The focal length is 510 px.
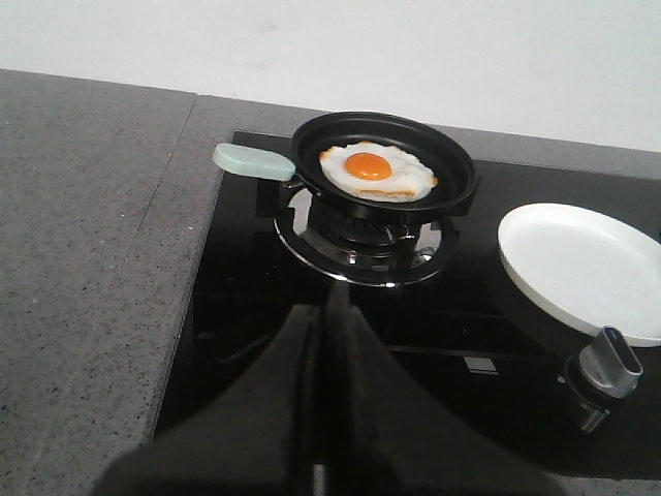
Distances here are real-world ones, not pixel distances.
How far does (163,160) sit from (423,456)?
21.02 inches

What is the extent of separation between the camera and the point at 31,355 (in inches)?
13.36

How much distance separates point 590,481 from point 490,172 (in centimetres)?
38.6

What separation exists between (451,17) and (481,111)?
0.145m

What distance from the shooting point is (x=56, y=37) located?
25.35 inches

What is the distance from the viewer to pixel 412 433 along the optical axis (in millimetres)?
67

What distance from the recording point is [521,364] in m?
0.390

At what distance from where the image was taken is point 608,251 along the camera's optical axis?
0.518m

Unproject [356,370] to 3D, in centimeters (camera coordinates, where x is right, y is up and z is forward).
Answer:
(0.4, -2.5, 8.8)

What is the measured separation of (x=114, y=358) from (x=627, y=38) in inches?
28.12

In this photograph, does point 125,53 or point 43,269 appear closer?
point 43,269

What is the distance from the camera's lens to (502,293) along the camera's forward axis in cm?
45.1

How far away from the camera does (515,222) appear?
0.516 m

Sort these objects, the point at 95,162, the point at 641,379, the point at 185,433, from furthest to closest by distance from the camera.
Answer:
the point at 95,162 → the point at 641,379 → the point at 185,433

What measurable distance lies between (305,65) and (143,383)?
1.567ft

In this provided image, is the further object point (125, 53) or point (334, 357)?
point (125, 53)

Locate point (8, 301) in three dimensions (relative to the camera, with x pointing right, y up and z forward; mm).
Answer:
(-235, -55, 372)

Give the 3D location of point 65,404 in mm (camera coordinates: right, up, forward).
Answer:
(-164, -111, 316)

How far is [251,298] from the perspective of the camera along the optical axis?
0.403 meters

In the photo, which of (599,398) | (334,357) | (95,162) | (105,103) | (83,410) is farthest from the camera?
(105,103)

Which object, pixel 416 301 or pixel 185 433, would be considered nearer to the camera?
pixel 185 433

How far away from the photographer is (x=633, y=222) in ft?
1.914

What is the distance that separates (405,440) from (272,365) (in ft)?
0.109
